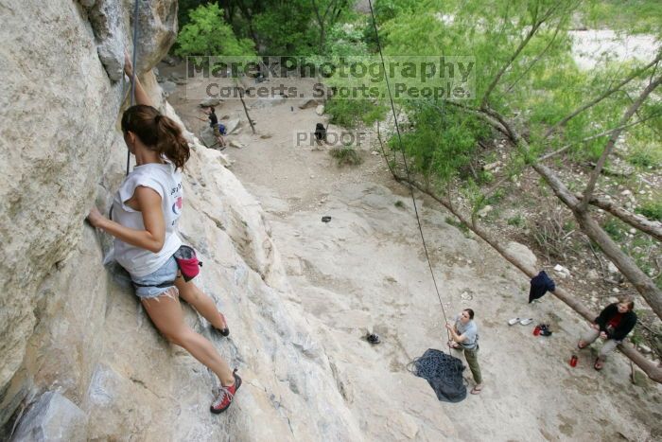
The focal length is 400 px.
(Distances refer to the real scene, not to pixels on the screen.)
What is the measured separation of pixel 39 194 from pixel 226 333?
180 cm

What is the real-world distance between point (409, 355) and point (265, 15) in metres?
15.3

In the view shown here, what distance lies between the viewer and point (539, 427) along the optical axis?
623 cm

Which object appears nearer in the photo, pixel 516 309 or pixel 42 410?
pixel 42 410

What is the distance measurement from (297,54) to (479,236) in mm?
11539

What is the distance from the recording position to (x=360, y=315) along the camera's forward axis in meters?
7.17

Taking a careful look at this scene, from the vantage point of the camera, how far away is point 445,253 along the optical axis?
390 inches

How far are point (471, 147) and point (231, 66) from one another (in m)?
8.52

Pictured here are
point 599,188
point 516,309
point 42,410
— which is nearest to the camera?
point 42,410

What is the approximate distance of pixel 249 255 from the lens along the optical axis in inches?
219

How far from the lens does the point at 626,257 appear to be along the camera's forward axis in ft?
24.7

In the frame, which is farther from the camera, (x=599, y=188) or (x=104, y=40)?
(x=599, y=188)

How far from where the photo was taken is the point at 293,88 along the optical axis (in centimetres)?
1691

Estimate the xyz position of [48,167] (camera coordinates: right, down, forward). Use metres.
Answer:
(-1.14, -0.22, 1.63)

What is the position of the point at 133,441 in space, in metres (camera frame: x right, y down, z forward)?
(-1.02, 1.14, 2.09)

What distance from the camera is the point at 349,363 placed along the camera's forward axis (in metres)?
5.62

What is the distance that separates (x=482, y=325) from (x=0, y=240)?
8.08 metres

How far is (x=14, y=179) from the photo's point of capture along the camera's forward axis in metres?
1.43

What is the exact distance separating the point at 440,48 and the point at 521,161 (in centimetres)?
298

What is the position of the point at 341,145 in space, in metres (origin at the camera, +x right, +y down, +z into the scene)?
(0.36, -2.50, 13.35)

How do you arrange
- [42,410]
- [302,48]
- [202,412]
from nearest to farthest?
[42,410]
[202,412]
[302,48]

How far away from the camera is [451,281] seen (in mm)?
9125

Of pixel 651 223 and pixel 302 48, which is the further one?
pixel 302 48
